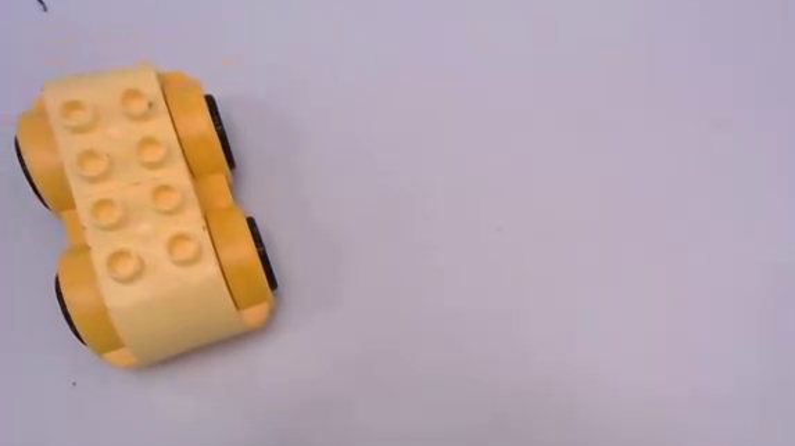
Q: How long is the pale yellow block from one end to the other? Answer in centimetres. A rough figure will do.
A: 9 centimetres
